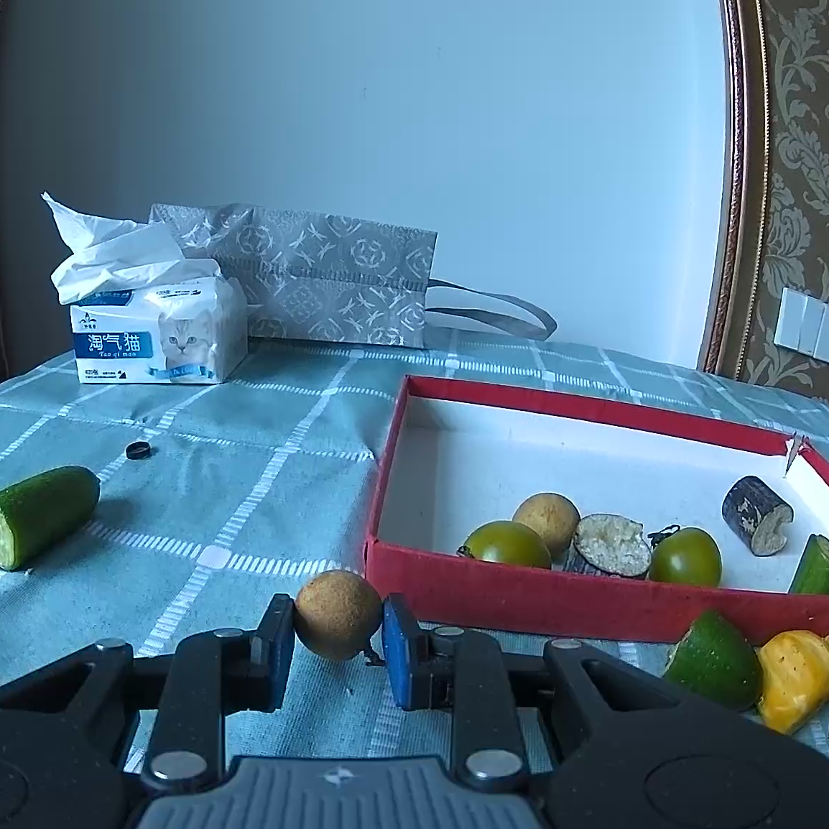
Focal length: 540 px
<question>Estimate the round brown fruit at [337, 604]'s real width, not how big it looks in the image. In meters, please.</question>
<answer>0.022</answer>
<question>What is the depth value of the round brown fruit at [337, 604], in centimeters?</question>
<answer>13.6</answer>
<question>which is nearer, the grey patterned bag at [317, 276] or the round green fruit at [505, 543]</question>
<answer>round green fruit</answer>
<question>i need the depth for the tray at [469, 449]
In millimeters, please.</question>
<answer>323</answer>
